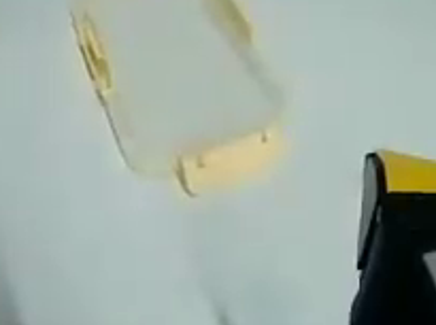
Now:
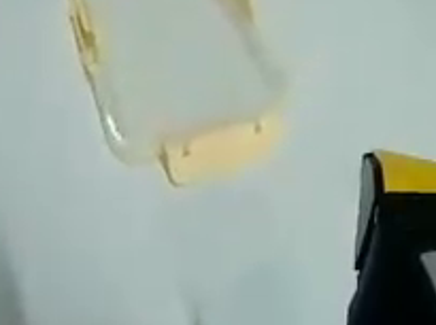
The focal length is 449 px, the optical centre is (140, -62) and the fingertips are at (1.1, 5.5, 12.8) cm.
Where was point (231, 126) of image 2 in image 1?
[240, 138]
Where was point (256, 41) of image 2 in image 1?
[254, 60]
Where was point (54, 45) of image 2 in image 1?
[62, 75]
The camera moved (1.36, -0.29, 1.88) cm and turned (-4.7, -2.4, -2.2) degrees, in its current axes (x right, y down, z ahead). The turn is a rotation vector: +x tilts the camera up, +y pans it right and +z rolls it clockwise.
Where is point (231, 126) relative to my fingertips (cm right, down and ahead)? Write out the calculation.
In image 1: (240, 138)
Lens distortion: too large to triangulate
Depth ≈ 22.5 cm
Right of the camera ≈ 4.9 cm
Down from the camera ≈ 10.2 cm
From the fingertips = (right, down, depth) − fingertips = (4.9, 10.2, 22.5) − (1.1, 5.5, 12.8) = (3.8, 4.7, 9.7) cm
Is that point where the fingertips would close? no
